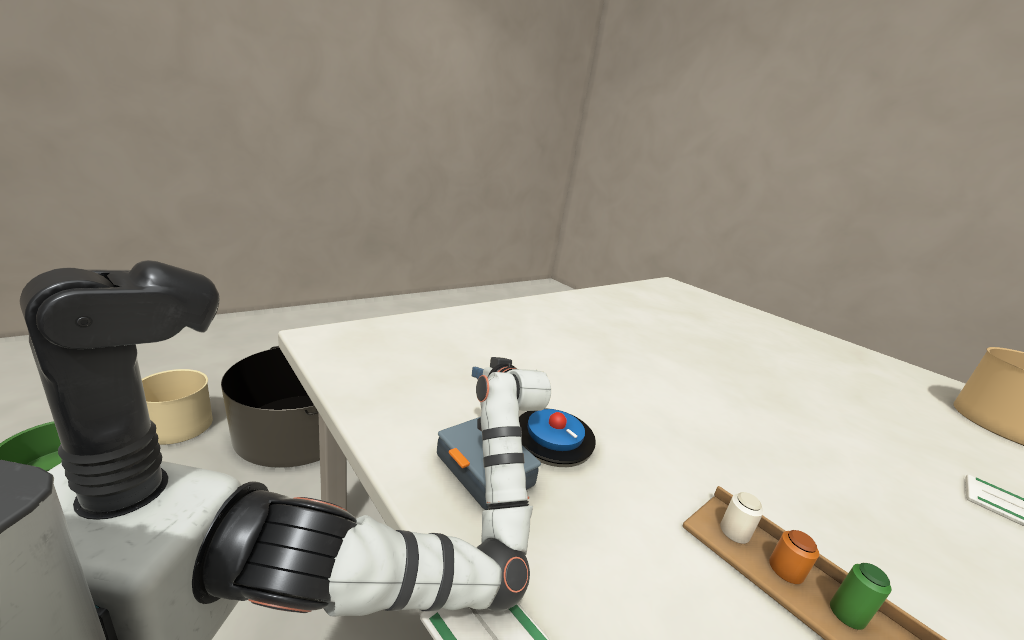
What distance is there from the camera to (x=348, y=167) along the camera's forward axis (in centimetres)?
314.6

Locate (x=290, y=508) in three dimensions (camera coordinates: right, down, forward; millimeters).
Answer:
(-227, 193, 435)

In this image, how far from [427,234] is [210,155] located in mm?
1625

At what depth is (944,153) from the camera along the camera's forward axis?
2469mm

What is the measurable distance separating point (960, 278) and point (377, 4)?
4.024 m

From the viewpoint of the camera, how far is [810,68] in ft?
9.485

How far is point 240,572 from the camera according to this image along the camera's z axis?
1.336ft

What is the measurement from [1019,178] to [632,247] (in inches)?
95.50

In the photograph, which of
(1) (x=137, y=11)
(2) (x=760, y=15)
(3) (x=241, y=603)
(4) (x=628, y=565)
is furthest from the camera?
(2) (x=760, y=15)

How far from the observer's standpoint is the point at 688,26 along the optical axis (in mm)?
3461

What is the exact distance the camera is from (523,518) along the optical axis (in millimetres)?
601

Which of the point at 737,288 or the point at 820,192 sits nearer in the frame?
the point at 820,192

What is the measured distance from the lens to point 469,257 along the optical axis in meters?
4.173

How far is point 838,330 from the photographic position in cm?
297.4

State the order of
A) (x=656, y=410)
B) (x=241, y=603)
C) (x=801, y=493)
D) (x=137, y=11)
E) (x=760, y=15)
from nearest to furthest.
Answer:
(x=801, y=493), (x=656, y=410), (x=241, y=603), (x=137, y=11), (x=760, y=15)

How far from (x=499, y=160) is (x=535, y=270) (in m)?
1.330

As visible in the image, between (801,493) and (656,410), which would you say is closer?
(801,493)

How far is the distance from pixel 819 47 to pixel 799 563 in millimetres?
3471

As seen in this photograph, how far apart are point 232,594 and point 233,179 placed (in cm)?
301.3

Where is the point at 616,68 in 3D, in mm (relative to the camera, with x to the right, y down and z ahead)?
(987, -2375, 4011)

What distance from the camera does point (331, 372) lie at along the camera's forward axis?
1.111 m

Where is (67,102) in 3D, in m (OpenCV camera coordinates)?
(-2.272, -1.112, 2.172)

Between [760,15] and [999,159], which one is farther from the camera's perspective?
[760,15]
